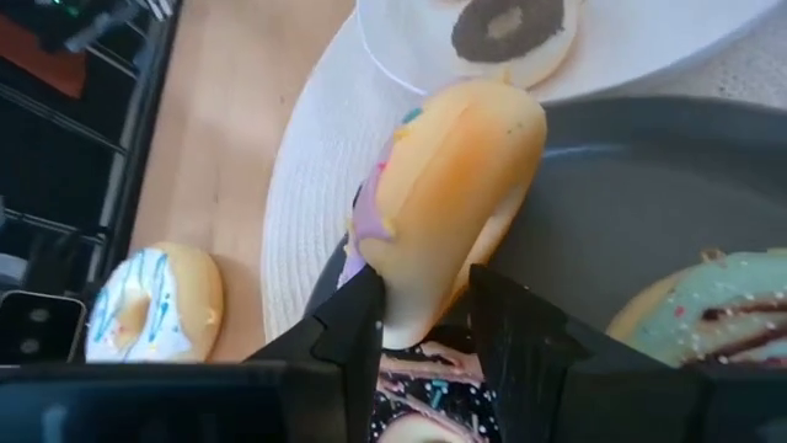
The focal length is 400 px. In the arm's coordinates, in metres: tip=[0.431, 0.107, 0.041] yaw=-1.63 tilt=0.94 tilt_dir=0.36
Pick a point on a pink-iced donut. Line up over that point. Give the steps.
Pink-iced donut: at (458, 185)
Going straight down, the gripper lands at: (430, 288)
Gap right in the image: about 0.018 m
Gap up in the image: about 0.014 m
Image right, in the arm's axes = (cos(yaw), sin(yaw)) = (cos(-1.63), sin(-1.63)) = (-0.059, -0.998)
Image up, in the arm's axes = (-sin(yaw), cos(yaw)) = (0.998, -0.059)
Move = gap right * image right + gap up * image up = 0.018 * (-0.059, -0.998) + 0.014 * (0.998, -0.059) = (0.013, -0.019) m
Goal = tip + move = (0.431, 0.107) + (0.013, -0.019) = (0.444, 0.088) m
Distance to move = sqrt(0.013^2 + (-0.019)^2) = 0.023 m
Already lined up (within 0.02 m)? 0.023 >= 0.02, so no
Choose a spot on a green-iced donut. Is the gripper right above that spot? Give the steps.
Green-iced donut: at (707, 308)
Going straight down, the gripper lands at: (430, 288)
Gap right in the image: about 0.061 m
Gap up in the image: about -0.010 m
Image right, in the arm's axes = (cos(yaw), sin(yaw)) = (cos(-1.63), sin(-1.63)) = (-0.059, -0.998)
Image up, in the arm's axes = (-sin(yaw), cos(yaw)) = (0.998, -0.059)
Move = gap right * image right + gap up * image up = 0.061 * (-0.059, -0.998) + (-0.010) * (0.998, -0.059) = (-0.014, -0.060) m
Goal = tip + move = (0.431, 0.107) + (-0.014, -0.060) = (0.417, 0.047) m
Distance to move = sqrt((-0.014)^2 + (-0.060)^2) = 0.062 m
Lined up (within 0.02 m)? 0.062 >= 0.02, so no
